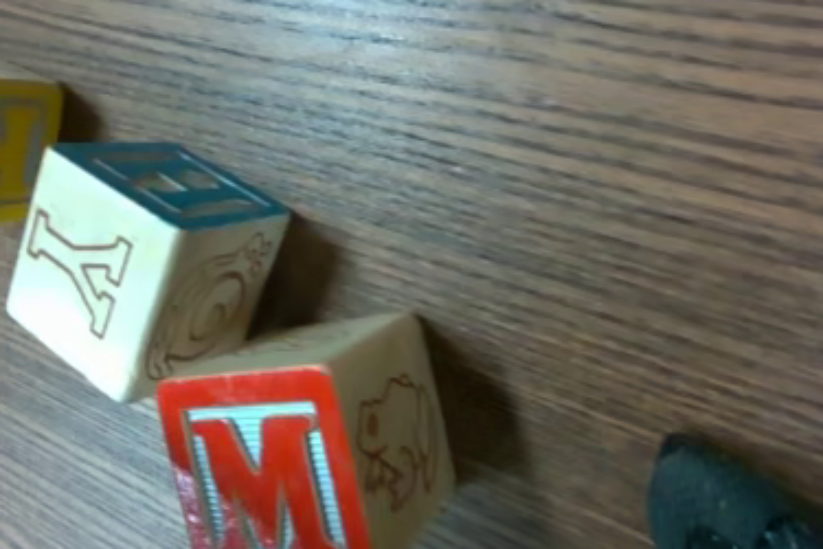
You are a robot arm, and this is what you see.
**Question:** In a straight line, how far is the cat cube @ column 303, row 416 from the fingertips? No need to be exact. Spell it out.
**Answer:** One centimetre.

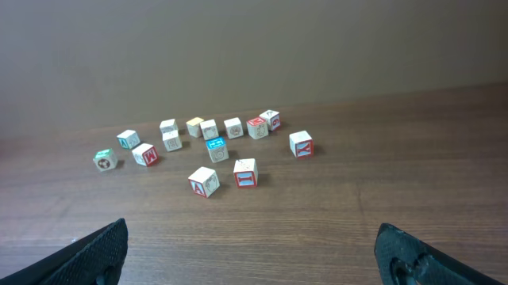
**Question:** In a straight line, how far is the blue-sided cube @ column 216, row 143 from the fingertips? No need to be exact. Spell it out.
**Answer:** Thirty-five centimetres.

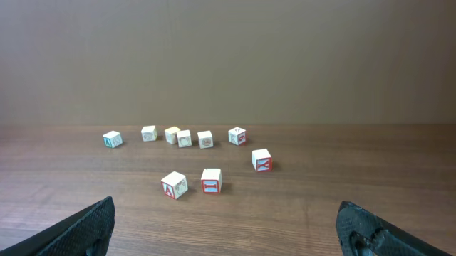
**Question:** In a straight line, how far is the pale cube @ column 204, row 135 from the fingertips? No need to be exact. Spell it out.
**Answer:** Forty-three centimetres.

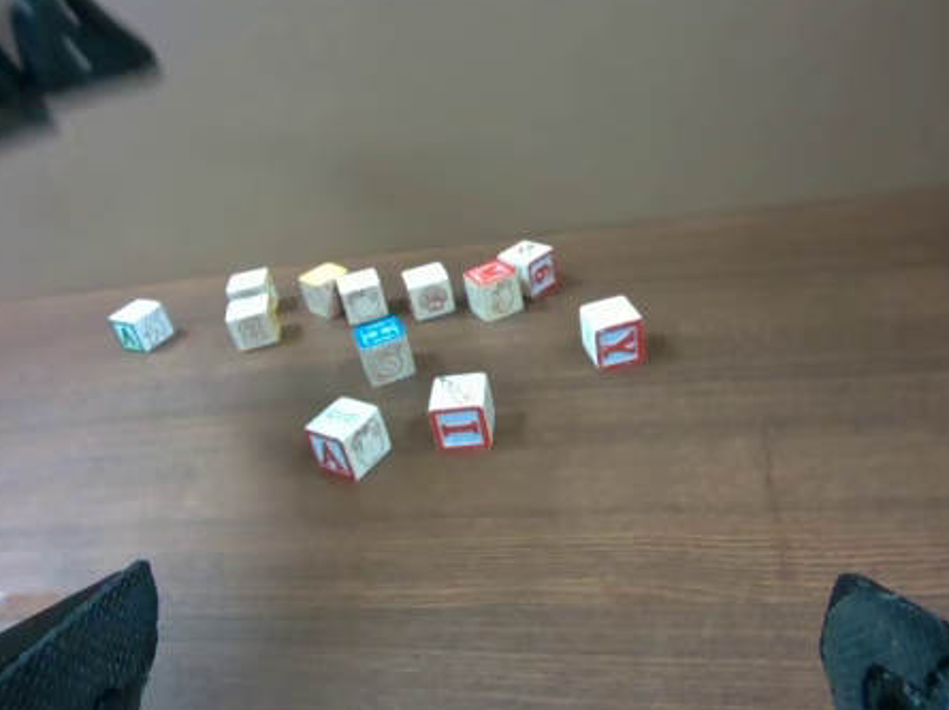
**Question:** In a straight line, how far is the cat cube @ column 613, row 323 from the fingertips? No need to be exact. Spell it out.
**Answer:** Thirty-two centimetres.

